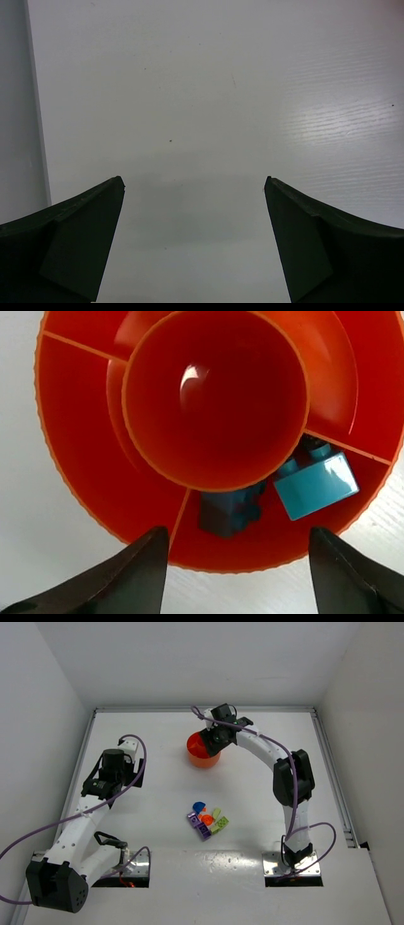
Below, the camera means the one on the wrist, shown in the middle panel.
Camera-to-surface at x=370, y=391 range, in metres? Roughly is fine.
0.16m
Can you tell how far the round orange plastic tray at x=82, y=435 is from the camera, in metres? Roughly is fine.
0.18m
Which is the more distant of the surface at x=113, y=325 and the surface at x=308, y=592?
The surface at x=308, y=592
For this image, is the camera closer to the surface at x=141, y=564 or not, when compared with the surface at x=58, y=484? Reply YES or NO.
YES
